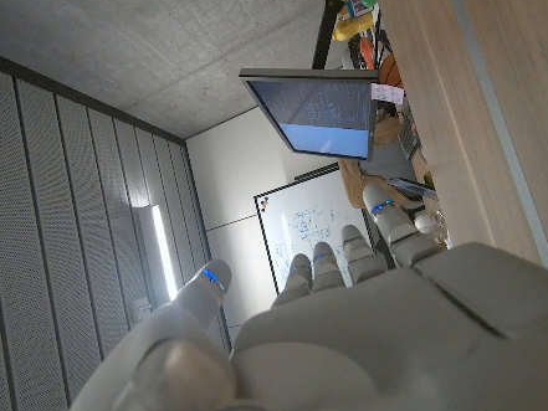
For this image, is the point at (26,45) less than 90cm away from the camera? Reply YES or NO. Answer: NO.
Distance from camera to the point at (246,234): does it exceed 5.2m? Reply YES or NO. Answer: NO.
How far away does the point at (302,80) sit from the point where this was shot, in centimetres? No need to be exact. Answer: 74cm.
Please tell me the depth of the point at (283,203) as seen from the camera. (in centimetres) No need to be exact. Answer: 215cm.
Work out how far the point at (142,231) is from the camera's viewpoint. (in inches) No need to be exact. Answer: 74in.
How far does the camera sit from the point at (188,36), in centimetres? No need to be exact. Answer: 157cm.
